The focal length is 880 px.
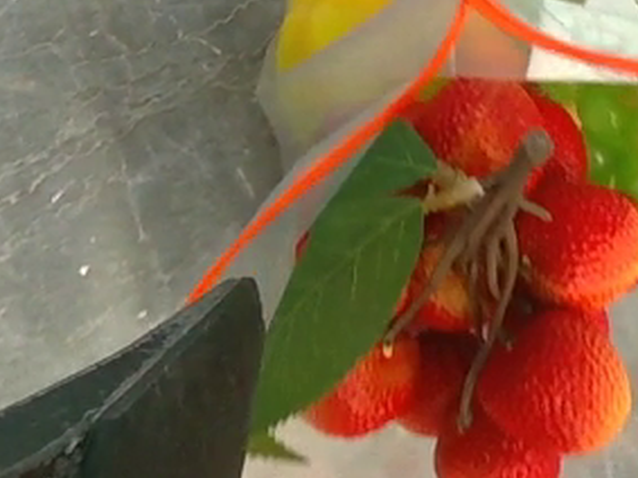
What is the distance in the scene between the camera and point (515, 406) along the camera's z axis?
0.732 ft

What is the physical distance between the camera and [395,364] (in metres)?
0.245

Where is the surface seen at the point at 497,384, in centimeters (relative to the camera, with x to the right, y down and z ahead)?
(4.7, 3.8, 22.9)

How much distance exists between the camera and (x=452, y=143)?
0.223m

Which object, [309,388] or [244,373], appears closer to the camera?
[244,373]

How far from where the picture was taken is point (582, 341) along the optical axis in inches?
8.67

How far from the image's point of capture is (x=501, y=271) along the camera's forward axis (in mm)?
226

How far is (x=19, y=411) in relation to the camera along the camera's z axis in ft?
0.328

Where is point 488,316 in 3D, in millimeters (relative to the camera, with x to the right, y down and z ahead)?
(45, 21, 232)

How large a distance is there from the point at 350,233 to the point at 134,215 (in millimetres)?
140

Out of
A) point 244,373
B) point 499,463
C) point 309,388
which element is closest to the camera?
point 244,373

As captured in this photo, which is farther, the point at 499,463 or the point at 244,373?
the point at 499,463

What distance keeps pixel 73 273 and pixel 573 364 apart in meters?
0.183

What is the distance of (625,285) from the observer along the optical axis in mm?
230

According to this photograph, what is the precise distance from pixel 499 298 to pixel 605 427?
0.138 feet

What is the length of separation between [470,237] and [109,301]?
15.8 centimetres

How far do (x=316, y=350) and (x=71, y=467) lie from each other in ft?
0.409

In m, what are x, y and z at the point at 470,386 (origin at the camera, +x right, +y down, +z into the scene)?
(0.041, 0.040, 0.237)

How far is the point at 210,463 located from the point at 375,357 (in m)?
0.122

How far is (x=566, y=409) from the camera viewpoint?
0.217 metres

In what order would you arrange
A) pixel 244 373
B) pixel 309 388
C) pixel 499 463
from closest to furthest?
1. pixel 244 373
2. pixel 309 388
3. pixel 499 463

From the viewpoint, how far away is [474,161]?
0.221 meters
